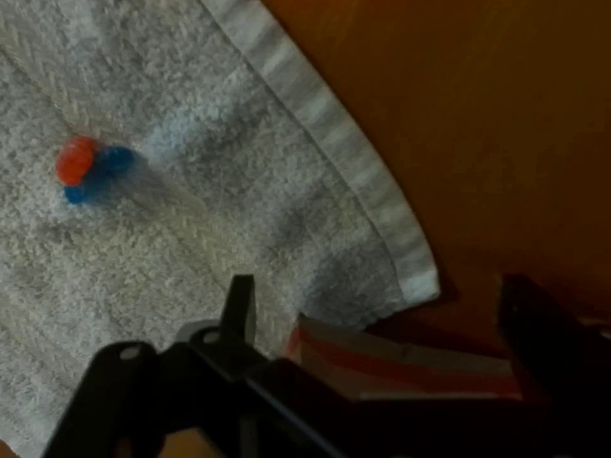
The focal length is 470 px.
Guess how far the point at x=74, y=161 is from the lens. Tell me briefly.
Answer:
15.5cm or so.
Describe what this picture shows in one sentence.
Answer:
A black gripper is over a wooden surface with a pale grey towel on it, a small red and blue item resting on the towel, and a red-and-white striped item near the gripper.
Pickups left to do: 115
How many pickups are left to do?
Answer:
115 pickups
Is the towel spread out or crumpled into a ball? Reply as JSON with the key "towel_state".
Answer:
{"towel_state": "spread out"}
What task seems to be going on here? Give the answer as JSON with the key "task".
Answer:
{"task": "possibly handling a striped item or picking up a small item from a towel, though it isn't clear which"}
